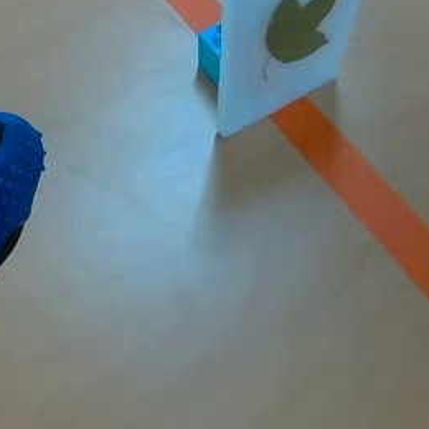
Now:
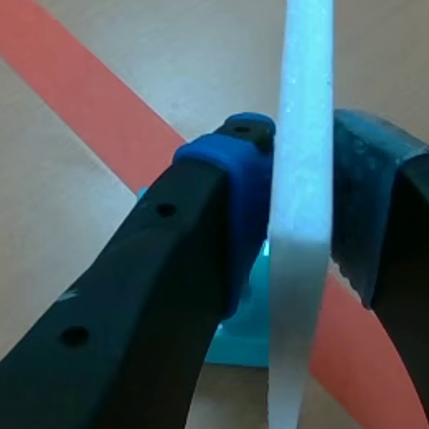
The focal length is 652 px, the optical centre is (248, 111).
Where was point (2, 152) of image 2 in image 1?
[127, 10]
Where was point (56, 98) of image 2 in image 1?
out of view
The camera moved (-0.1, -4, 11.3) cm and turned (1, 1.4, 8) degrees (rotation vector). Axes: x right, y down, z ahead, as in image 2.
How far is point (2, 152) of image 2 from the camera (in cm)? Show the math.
Match in image 1: (127, 10)
Lens distortion: small
Corrected for the turn = (127, 10) rotated by (-1, -1.4, -8) degrees = (99, 40)
Parallax in y = 40 − 152 = -112 px
Pixels from centre = 40 − 111 = -71 px
Depth = (focal length × move down − pixels from centre × move ahead) ÷ parallax = (652 × (-4) − (-71) × 11.3) ÷ (-112) = (-2608 − (-802.3)) ÷ (-112) = -1805.7 ÷ (-112) = 16.1 cm
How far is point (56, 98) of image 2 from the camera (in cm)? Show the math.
Match in image 1: out of view, so can't triangulate
Depth ≈ 17.2 cm
